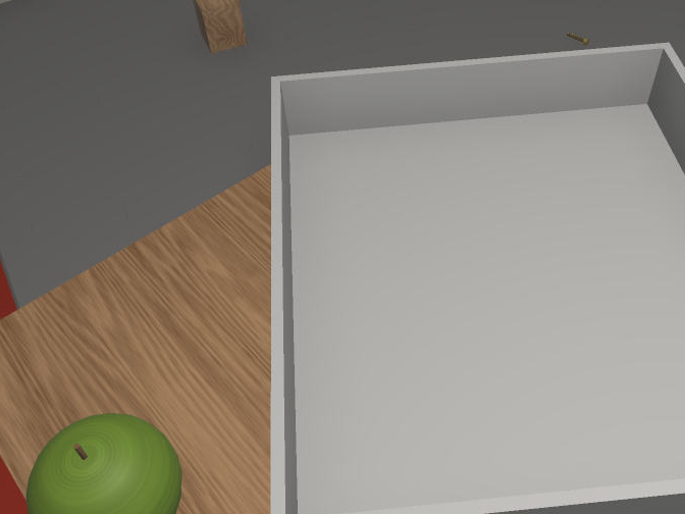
From where the picture was taken, the spot at pixel (458, 358) is about 416 mm away.
From where the picture was taken, the block at (220, 23) is about 619 mm away.
From where the picture was taken, the spot at pixel (472, 263) is about 460 mm away.
From where the picture was taken, the spot at pixel (141, 169) is about 545 mm away.
From where the picture was taken, the spot at pixel (121, 11) is about 688 mm away.
From where the picture was taken, the spot at pixel (366, 414) is about 398 mm away.
The photo places the spot at pixel (555, 32) at a depth of 624 mm.
The block at (220, 23) and the spot at pixel (458, 358) are 360 mm apart.
